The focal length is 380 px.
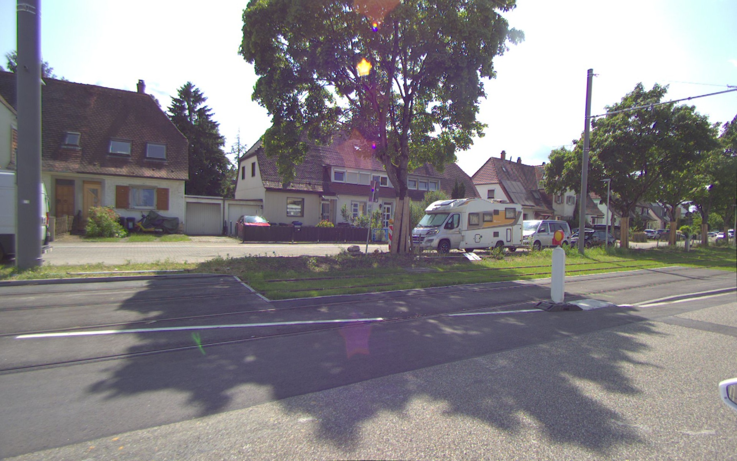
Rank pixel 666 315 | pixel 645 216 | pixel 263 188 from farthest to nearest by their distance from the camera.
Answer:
1. pixel 645 216
2. pixel 263 188
3. pixel 666 315

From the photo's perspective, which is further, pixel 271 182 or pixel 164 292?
pixel 271 182

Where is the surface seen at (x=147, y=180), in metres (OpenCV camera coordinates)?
(-14.07, -3.19, 23.81)

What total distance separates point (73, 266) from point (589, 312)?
12.6 metres

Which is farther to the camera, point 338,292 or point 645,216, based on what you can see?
point 645,216

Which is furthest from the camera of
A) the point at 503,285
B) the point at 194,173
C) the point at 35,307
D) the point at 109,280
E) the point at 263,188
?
the point at 194,173

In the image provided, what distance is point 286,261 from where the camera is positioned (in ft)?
39.1

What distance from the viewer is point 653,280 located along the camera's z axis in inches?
474

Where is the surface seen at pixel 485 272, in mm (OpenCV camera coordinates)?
(3758, 1250, 12441)

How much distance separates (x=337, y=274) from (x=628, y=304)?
7.21 meters

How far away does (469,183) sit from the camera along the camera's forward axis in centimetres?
4073

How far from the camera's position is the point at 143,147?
24685 millimetres

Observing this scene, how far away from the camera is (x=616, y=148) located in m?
26.2

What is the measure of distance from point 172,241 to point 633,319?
19014 millimetres

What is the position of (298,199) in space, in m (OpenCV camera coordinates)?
(-6.40, -2.88, 33.40)

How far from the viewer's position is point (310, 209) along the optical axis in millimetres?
29345

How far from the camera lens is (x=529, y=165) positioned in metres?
52.4

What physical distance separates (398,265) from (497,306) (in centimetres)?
595

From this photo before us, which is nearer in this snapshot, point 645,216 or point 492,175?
point 492,175

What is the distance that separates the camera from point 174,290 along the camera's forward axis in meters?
7.90

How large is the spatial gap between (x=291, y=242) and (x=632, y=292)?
54.9ft

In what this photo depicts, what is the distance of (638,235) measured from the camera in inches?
1981

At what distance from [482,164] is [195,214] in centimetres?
3424
